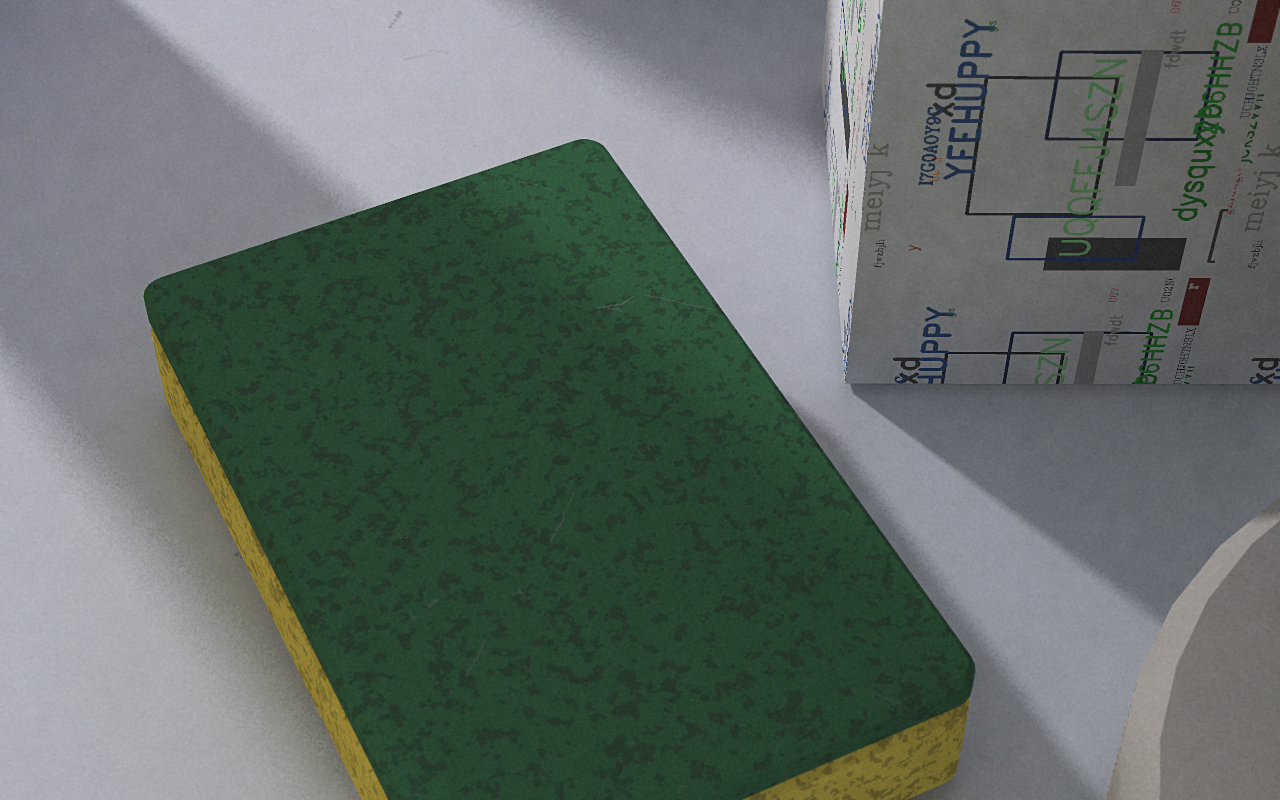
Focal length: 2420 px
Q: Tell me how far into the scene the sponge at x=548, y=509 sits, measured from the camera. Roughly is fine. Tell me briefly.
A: 321 millimetres.
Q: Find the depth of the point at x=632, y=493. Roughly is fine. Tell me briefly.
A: Close to 323 millimetres.
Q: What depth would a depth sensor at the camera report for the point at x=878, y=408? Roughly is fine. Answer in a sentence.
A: I'd say 366 millimetres.
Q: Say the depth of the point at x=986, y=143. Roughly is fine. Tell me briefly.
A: Somewhere near 332 millimetres.
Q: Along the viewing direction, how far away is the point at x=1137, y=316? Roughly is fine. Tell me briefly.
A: Estimated at 358 millimetres.
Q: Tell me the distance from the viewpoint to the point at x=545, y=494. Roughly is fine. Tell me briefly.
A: Estimated at 323 millimetres.
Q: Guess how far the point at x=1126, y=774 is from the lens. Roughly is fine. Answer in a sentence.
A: That's 286 millimetres.
